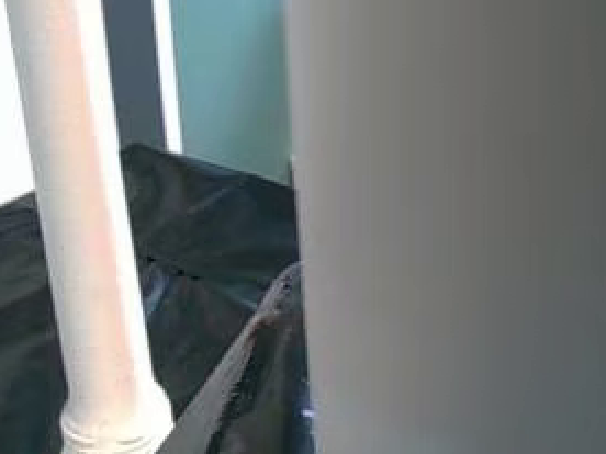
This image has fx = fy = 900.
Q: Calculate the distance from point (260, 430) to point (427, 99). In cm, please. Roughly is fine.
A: 3
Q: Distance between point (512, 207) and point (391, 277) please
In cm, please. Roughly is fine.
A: 1
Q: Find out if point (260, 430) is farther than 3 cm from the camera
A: yes
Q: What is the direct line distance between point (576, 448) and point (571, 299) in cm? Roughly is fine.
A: 1
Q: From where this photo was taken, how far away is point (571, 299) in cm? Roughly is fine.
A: 5
